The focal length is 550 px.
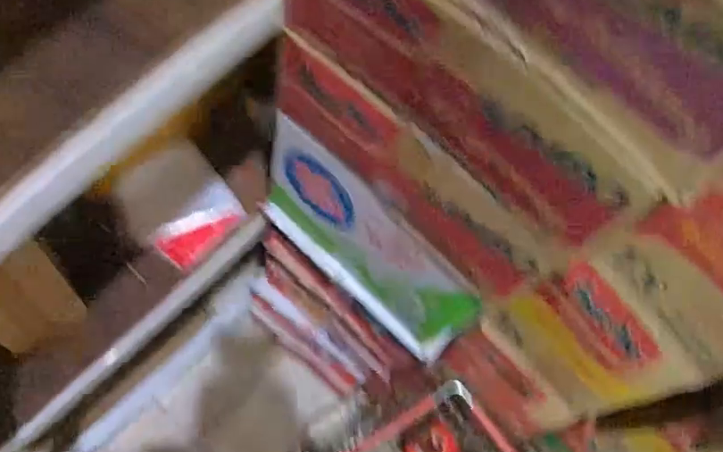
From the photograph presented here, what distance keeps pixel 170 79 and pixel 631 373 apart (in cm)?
53.1

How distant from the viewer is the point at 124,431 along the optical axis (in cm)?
116.1

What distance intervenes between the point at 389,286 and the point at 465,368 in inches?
7.37

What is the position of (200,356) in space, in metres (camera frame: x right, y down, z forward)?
(-0.374, 0.314, 1.243)

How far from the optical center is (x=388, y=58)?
1.367 ft

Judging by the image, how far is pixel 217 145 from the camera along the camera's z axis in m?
0.831

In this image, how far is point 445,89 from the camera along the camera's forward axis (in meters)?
0.391

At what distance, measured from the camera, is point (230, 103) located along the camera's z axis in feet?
2.728

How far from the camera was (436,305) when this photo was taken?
648 mm

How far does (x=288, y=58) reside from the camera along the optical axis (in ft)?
1.652

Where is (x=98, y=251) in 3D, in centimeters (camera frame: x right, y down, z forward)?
(-38.8, 3.9, 74.8)

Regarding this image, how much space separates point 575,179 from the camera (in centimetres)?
35.2

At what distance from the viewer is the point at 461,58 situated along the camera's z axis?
0.353 m

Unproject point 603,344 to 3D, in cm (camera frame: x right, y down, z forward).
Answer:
(26.1, 11.5, 52.5)
